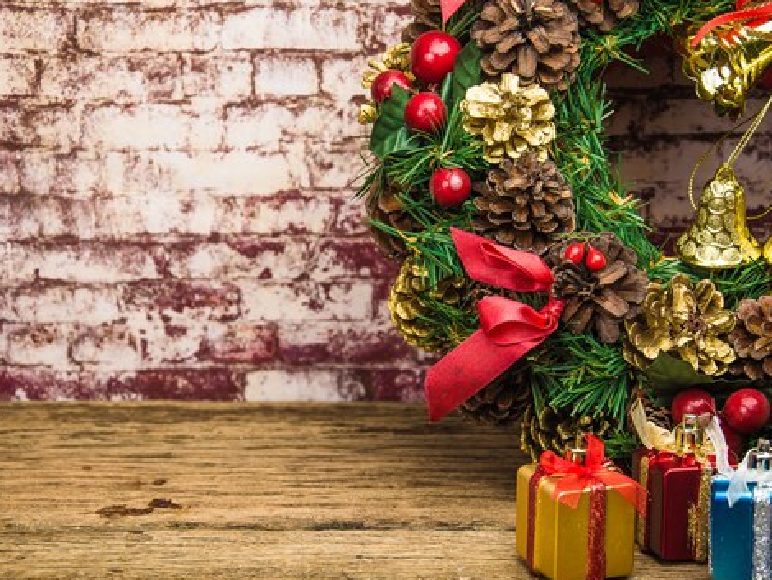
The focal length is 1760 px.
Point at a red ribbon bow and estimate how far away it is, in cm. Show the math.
Location: (495, 322)
Opposite edges: (434, 421), (524, 252)
Apparent span = sqrt((524 - 434)**2 + (421 - 252)**2) = 191 px
Actual span ~ 6.2 cm
Depth = focal length * actual span / apparent span = 1760 * 6.2 / 191 = 57.1 cm
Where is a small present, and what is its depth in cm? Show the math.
Location: (674, 485)
Opposite edges: (675, 561), (684, 416)
Apparent span = sqrt((684 - 675)**2 + (561 - 416)**2) = 145 px
Actual span ~ 4.4 cm
Depth = focal length * actual span / apparent span = 1760 * 4.4 / 145 = 53.4 cm
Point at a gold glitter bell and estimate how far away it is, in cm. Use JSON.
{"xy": [736, 61], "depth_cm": 57.7}
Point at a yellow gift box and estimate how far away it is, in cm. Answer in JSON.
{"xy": [577, 518], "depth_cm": 50.9}
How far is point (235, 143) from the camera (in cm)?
71.5
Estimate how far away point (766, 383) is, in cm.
56.3
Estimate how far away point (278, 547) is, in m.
0.546
